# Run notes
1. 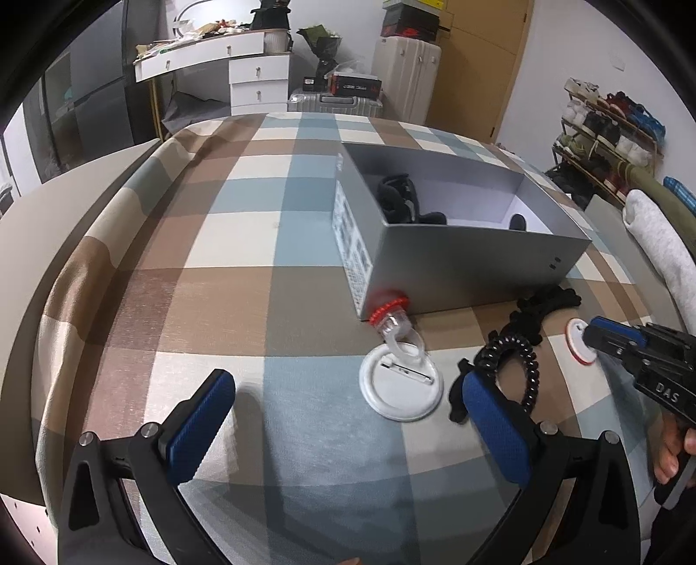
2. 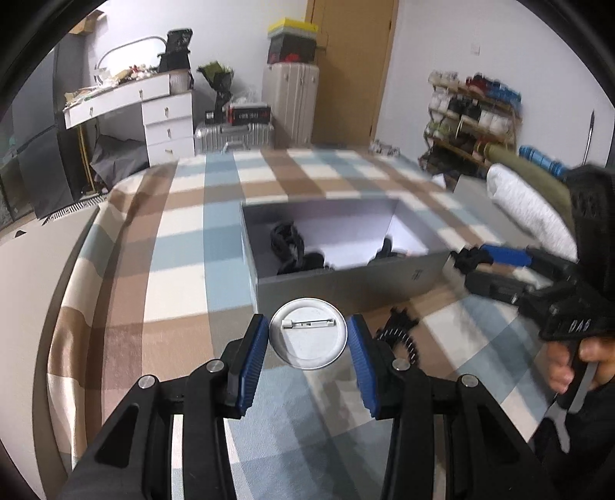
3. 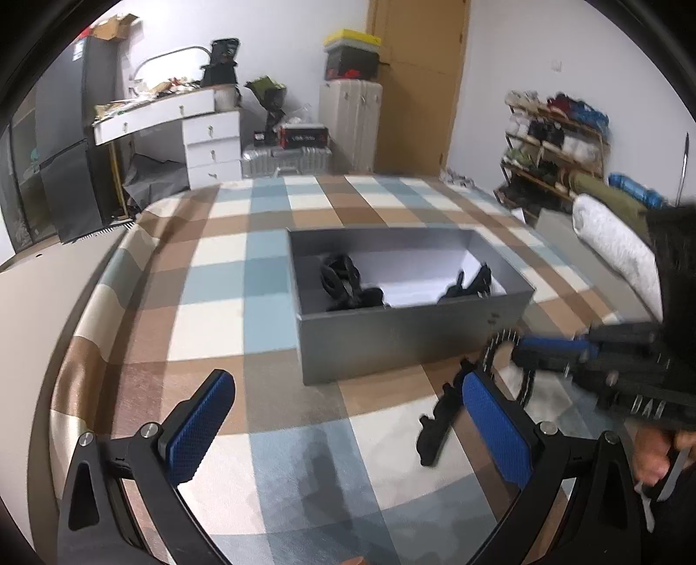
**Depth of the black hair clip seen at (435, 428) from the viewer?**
In camera coordinates, the black hair clip seen at (435, 428) has a depth of 0.138 metres.

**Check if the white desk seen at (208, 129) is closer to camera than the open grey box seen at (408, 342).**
no

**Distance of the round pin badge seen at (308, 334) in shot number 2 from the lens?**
The estimated depth of the round pin badge seen at (308, 334) in shot number 2 from the camera is 0.124 metres.

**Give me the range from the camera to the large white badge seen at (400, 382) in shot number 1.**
The large white badge seen at (400, 382) in shot number 1 is at a depth of 0.126 metres.

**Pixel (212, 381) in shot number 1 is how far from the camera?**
Relative to the camera, pixel (212, 381) in shot number 1 sits at a depth of 0.095 metres.

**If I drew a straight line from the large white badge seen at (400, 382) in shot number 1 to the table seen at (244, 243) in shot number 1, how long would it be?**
Between the large white badge seen at (400, 382) in shot number 1 and the table seen at (244, 243) in shot number 1, the distance is 0.136 metres.

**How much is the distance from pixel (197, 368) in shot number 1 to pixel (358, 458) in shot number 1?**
distance from pixel (197, 368) in shot number 1 to pixel (358, 458) in shot number 1 is roughly 0.089 metres

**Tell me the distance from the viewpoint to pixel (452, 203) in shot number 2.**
Looking through the camera, pixel (452, 203) in shot number 2 is about 0.450 metres away.

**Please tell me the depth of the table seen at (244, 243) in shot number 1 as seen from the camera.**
The table seen at (244, 243) in shot number 1 appears at a camera distance of 0.176 metres.

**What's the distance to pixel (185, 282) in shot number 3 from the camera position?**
The camera depth at pixel (185, 282) in shot number 3 is 0.236 metres.

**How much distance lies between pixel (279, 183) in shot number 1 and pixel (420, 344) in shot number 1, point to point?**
The actual distance between pixel (279, 183) in shot number 1 and pixel (420, 344) in shot number 1 is close to 0.195 metres.

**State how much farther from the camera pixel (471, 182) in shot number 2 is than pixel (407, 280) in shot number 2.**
From the viewpoint, pixel (471, 182) in shot number 2 is farther than pixel (407, 280) in shot number 2 by approximately 0.245 metres.

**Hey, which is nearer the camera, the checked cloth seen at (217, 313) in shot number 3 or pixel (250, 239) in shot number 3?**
Looking at the checked cloth seen at (217, 313) in shot number 3 and pixel (250, 239) in shot number 3, what sits nearer the lens is the checked cloth seen at (217, 313) in shot number 3.

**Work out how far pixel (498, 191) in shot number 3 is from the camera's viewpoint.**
From the lens, pixel (498, 191) in shot number 3 is about 1.479 metres away.

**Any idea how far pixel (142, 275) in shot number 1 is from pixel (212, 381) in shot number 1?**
Pixel (142, 275) in shot number 1 and pixel (212, 381) in shot number 1 sit about 0.114 metres from each other.

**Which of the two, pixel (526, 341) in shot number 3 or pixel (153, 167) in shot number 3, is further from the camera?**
Of pixel (526, 341) in shot number 3 and pixel (153, 167) in shot number 3, the camera is farther from pixel (153, 167) in shot number 3.

